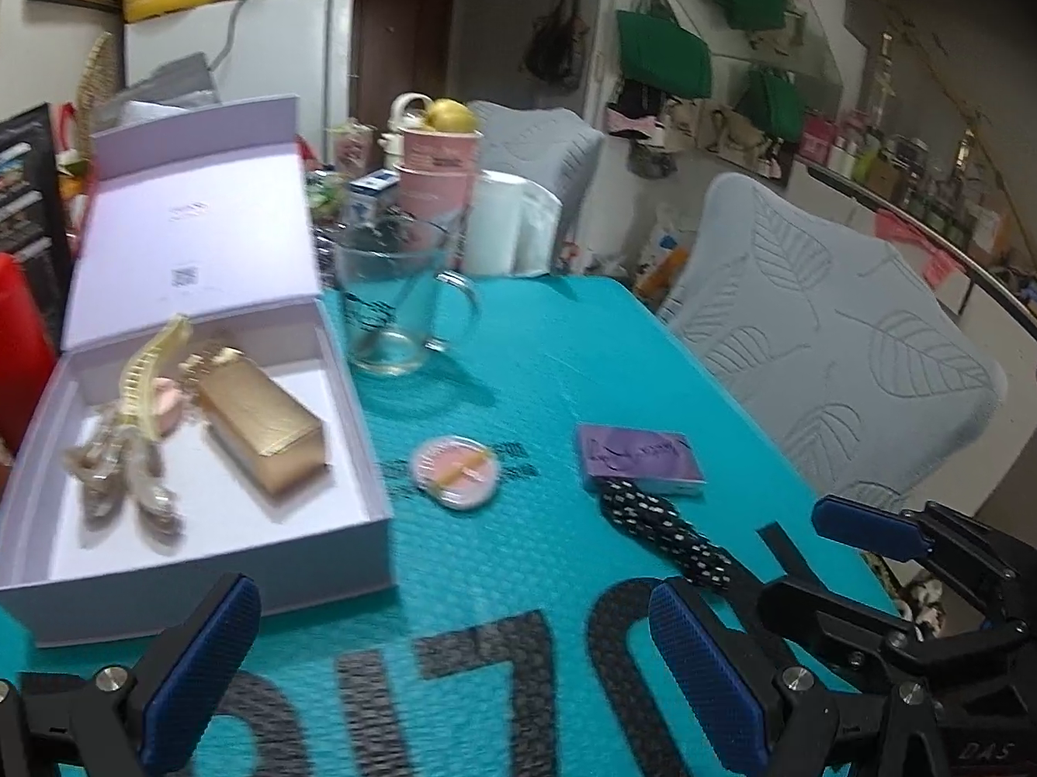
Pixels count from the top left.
Which one is closer to the lens, the round pink compact seen at [454, 469] or the grey leaf-patterned chair cover seen at [808, 315], in this image? the round pink compact
How much is the width of the round pink compact seen at [454, 469]? 56 mm
